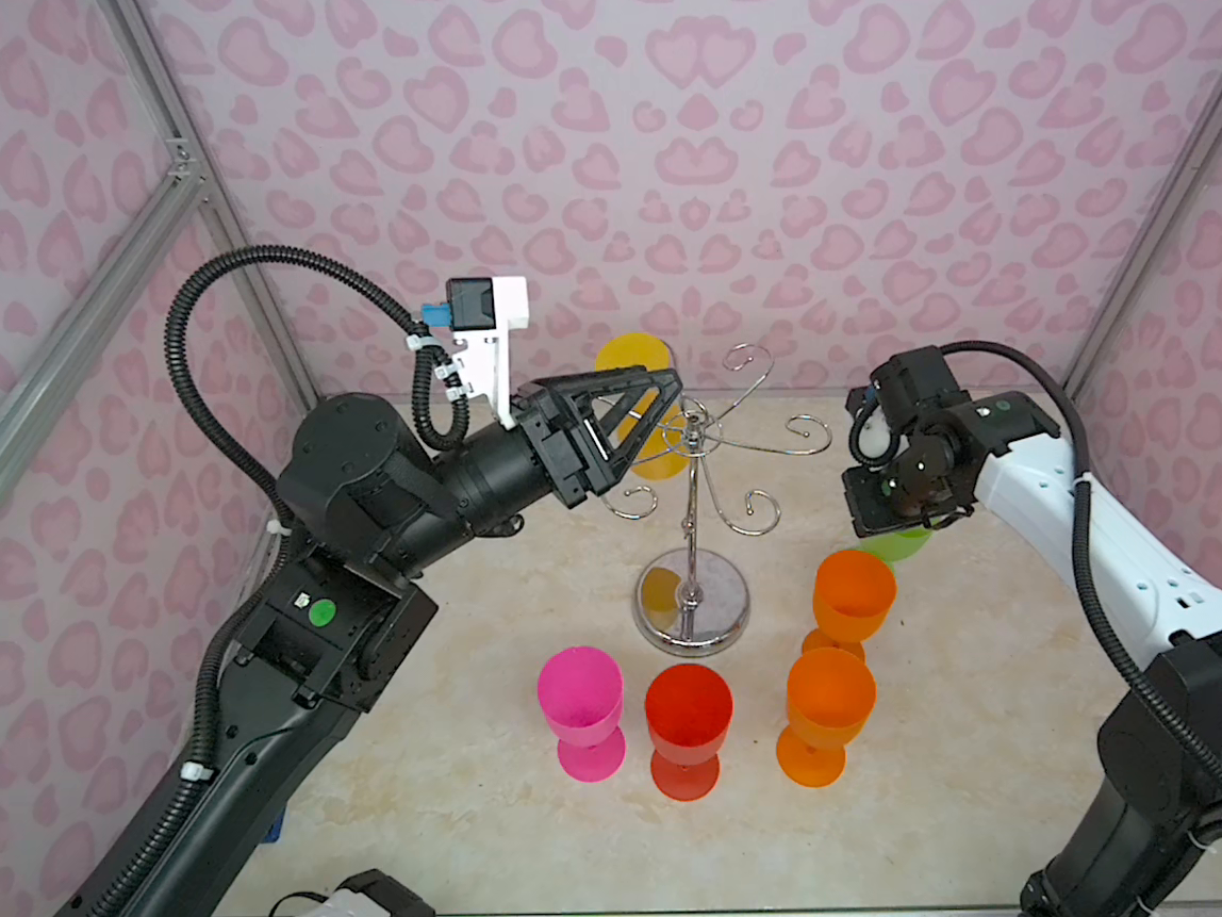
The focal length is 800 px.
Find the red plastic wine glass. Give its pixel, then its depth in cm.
(689, 708), 76.1 cm
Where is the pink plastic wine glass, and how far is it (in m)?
(582, 693), 0.793 m
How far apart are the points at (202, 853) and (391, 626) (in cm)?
13.7
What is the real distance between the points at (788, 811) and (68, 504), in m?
0.791
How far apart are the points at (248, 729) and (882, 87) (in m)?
0.899
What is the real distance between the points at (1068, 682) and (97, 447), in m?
1.095
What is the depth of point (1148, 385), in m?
1.093
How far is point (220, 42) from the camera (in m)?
0.862
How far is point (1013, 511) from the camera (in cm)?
58.1
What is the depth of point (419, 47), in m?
0.879
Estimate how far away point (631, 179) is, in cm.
100.0
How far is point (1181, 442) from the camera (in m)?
1.032
